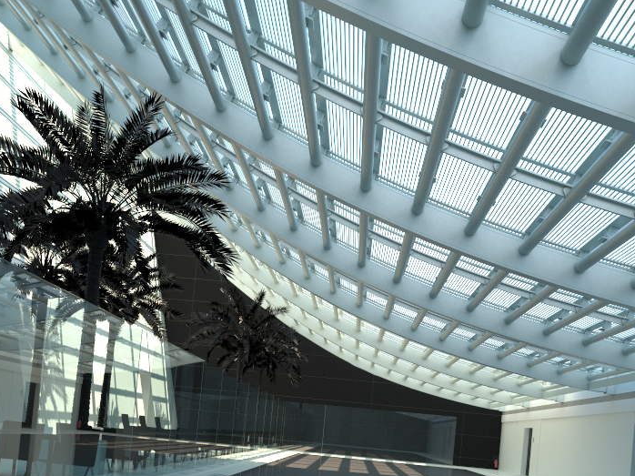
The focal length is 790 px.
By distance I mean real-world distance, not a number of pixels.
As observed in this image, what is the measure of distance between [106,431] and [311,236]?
9.34 m

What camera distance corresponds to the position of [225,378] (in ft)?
73.0

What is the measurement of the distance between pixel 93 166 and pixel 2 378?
684 cm

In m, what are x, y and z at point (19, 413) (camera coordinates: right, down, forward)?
(-3.36, 1.94, 8.67)

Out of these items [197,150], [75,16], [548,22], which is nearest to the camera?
[548,22]

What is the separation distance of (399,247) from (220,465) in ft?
27.4

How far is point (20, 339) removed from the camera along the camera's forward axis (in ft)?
28.5

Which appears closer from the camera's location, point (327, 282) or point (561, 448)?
point (327, 282)

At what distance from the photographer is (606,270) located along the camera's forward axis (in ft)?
44.1

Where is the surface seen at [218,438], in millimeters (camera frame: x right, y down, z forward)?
(-2787, 5565, 21736)

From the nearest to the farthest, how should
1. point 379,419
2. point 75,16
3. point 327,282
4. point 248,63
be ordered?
1. point 248,63
2. point 75,16
3. point 327,282
4. point 379,419

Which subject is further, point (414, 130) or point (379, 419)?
point (379, 419)

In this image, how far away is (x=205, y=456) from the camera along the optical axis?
1984cm

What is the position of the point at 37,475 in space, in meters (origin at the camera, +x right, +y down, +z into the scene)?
(-3.40, 2.83, 9.19)

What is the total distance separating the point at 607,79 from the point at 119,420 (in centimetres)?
862

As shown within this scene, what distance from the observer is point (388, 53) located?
392 inches

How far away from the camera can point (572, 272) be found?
1346 centimetres

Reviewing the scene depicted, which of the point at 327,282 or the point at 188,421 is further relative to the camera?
the point at 327,282

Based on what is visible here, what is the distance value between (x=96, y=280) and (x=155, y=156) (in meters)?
11.4

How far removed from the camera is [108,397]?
466 inches

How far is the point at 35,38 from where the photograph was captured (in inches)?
853

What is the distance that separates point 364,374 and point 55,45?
92.5 ft

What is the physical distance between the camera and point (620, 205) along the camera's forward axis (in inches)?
422
